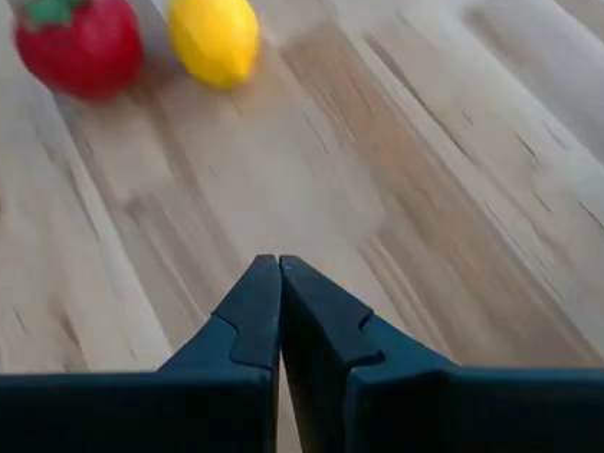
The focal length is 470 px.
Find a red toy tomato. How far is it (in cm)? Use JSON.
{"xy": [76, 28], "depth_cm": 23.3}
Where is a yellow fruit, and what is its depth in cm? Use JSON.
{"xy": [213, 29], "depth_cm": 23.5}
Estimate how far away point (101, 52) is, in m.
0.24
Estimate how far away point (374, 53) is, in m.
0.26
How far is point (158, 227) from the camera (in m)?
0.26
